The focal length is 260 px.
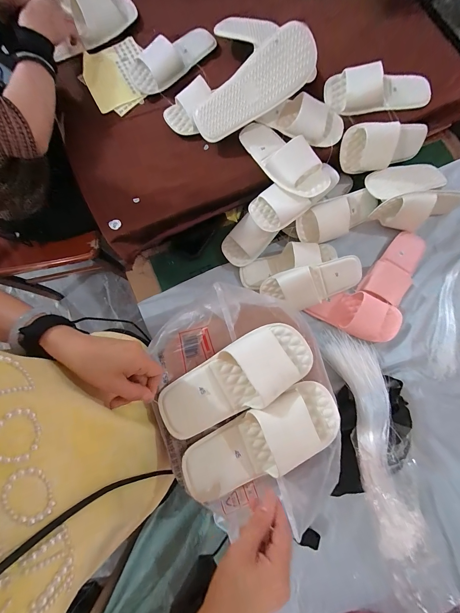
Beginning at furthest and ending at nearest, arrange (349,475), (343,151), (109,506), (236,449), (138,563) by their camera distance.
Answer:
(138,563), (343,151), (349,475), (236,449), (109,506)

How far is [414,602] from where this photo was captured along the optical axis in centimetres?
53.0

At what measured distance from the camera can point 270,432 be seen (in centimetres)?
34.0

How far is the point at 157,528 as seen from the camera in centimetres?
85.0

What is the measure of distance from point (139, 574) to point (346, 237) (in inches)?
42.67

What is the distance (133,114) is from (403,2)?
810 mm

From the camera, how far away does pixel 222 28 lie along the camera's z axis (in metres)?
0.584

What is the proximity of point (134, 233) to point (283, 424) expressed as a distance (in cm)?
48.5

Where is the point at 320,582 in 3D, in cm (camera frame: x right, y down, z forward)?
(19.2, 58.5, 55.3)

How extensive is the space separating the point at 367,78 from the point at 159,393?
2.485 feet

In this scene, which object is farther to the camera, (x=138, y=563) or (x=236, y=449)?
(x=138, y=563)

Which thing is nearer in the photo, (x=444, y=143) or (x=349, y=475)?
(x=349, y=475)

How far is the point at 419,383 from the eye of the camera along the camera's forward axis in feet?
1.956

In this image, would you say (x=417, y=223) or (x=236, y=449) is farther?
(x=417, y=223)

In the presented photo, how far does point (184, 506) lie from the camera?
857mm

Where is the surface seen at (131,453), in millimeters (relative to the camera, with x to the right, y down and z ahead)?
(-122, 182, 322)

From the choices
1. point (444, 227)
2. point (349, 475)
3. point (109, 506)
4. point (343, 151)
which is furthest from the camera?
point (444, 227)

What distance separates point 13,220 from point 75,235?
0.176m

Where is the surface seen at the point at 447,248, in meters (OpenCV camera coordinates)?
(0.548, -0.147, 0.657)

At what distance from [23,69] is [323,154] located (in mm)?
667

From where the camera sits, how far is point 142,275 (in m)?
0.695

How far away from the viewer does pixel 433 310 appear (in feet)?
2.070

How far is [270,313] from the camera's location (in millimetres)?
407
